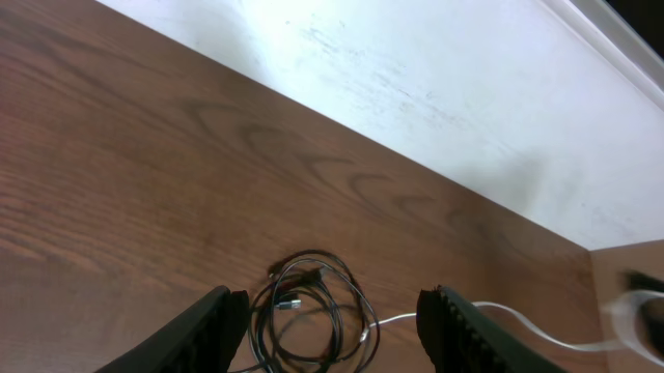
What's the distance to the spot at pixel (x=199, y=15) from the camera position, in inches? 18.6 inches or so.
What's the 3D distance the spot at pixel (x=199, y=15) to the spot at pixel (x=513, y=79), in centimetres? Looks like 45.5 centimetres.
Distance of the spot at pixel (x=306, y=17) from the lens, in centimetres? I'd say 44.7 centimetres.
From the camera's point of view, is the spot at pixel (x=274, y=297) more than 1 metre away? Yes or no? no
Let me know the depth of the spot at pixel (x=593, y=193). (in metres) Depth: 0.703 metres.
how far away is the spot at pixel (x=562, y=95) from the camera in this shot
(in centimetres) Close to 49.2 centimetres.
